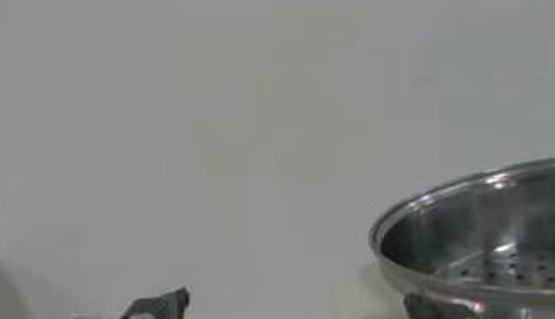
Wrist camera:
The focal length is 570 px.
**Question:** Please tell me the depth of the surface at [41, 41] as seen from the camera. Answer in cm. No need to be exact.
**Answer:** 70 cm.

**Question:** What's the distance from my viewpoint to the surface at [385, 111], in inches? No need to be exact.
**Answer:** 29 in from the camera.

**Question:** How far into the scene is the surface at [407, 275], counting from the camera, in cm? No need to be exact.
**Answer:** Somewhere near 35 cm.

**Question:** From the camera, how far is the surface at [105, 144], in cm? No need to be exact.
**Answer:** Its depth is about 72 cm.

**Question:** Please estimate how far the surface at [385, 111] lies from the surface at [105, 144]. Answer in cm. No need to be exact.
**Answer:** That's roughly 36 cm.

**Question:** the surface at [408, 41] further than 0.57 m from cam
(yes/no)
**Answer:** Yes.

